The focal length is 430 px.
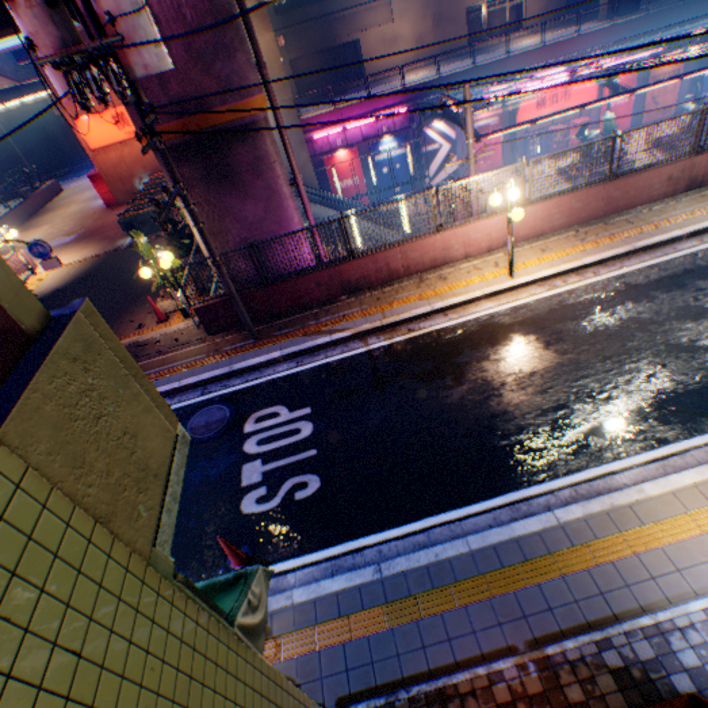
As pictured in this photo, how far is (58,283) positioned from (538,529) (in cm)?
2143

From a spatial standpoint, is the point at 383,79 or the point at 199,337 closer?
the point at 199,337

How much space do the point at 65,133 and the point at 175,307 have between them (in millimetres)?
45085

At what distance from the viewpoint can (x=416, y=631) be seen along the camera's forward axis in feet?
18.1

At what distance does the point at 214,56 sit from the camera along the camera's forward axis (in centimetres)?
1074

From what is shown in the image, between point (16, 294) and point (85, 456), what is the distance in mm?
909

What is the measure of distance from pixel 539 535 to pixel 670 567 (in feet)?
5.32

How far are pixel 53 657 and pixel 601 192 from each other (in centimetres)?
1464

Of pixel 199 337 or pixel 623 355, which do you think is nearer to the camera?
pixel 623 355

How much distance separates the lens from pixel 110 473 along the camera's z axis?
88.2 inches

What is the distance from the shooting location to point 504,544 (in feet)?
20.0

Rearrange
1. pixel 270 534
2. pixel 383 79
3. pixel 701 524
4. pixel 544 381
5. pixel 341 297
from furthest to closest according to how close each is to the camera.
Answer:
pixel 383 79, pixel 341 297, pixel 544 381, pixel 270 534, pixel 701 524

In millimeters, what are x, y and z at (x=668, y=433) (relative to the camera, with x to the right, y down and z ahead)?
(5346, 1373, 7058)

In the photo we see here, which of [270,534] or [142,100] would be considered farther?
[142,100]

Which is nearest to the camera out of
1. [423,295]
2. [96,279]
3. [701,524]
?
[701,524]

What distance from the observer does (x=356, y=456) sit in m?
8.39

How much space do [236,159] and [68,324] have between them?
11.0 meters

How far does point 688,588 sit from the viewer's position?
5.08m

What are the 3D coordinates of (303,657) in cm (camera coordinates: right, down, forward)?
(-68, 412, 562)

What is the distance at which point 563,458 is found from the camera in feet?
23.6

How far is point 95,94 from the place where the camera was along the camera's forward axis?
7.31 meters

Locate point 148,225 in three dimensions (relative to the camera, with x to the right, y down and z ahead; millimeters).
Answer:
(-9795, -6047, 21688)

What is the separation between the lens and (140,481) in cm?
246
